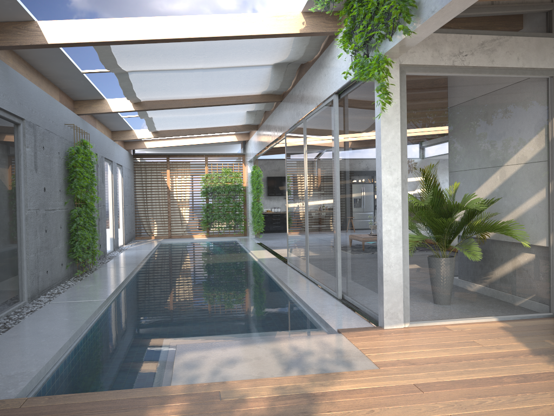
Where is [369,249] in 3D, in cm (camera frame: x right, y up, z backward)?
(105, -48, -544)

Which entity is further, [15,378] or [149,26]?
[149,26]

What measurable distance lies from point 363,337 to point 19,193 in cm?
486

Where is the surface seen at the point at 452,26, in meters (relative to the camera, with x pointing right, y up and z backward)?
(1.81, 1.88, -4.96)

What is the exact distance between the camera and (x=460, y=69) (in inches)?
194

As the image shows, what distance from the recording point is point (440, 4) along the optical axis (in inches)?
141

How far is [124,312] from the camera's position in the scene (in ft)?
20.2

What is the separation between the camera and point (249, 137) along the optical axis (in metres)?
16.6

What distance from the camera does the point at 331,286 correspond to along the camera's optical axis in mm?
6750

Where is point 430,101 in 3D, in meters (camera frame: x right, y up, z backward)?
(1.58, 1.09, -4.93)

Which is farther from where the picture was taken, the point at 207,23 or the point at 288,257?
the point at 288,257

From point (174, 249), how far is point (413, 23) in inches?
448

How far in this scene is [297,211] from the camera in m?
8.94

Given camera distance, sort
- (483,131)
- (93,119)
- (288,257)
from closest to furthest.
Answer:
(483,131), (288,257), (93,119)

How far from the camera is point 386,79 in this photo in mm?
4494

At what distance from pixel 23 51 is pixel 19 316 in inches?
136

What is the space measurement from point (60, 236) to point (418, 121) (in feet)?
19.9

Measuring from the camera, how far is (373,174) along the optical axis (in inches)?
208

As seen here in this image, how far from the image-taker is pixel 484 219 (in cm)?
505

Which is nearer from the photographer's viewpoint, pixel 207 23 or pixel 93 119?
pixel 207 23

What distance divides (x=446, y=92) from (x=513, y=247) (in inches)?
70.4

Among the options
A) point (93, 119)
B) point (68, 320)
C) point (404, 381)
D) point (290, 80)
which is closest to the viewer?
point (404, 381)

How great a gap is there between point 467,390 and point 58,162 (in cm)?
712
